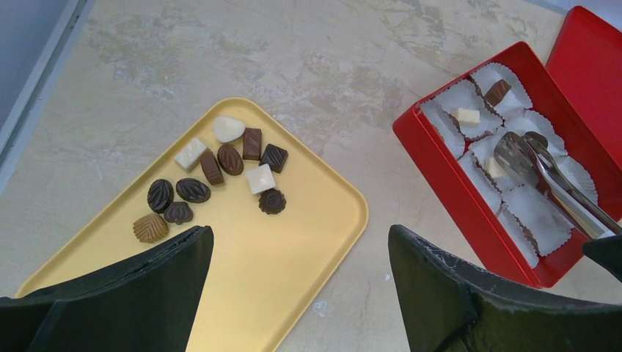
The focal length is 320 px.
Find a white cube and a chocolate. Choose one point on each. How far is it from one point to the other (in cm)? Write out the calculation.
White cube: pixel (260, 177), depth ≈ 34.0 cm
Chocolate: pixel (193, 191), depth ≈ 32.5 cm
Difference in the image plane ≈ 6.8 cm
Depth difference = 34.0 − 32.5 = 1.5 cm
Distance = √(difference in the image plane² + depth difference²) = √(6.8² + 1.5²) = 7.0 cm
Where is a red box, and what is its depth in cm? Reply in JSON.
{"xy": [491, 242], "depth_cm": 35.6}
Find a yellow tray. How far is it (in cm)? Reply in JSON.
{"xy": [279, 252], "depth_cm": 34.2}
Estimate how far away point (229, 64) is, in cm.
38.4
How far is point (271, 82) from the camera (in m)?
0.39
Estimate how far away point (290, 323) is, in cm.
32.3
